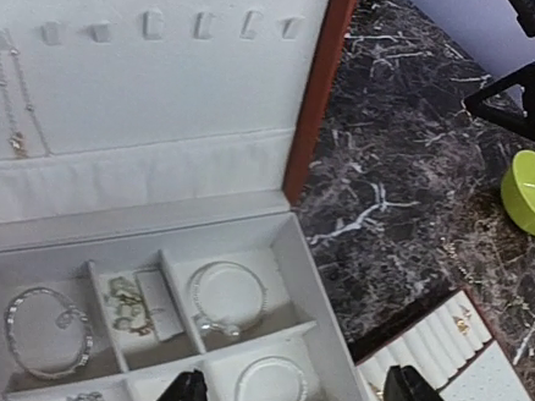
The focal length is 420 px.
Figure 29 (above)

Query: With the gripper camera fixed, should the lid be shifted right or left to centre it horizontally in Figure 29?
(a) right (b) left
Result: a
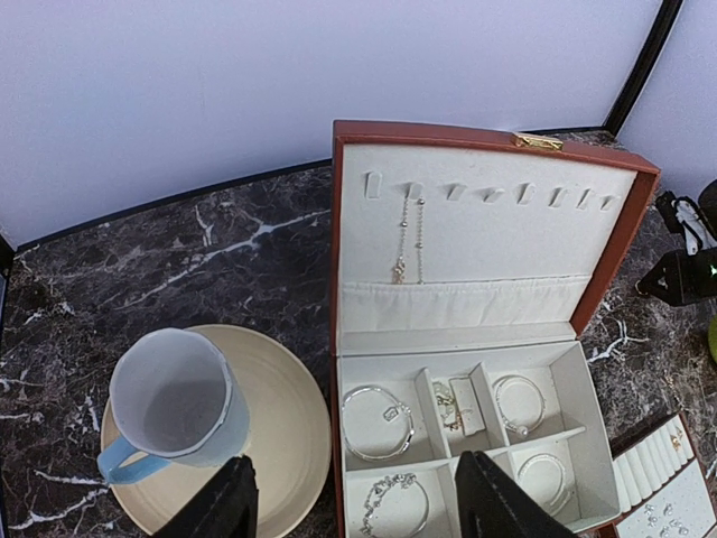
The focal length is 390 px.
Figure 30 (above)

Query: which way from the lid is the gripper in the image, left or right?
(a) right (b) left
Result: b
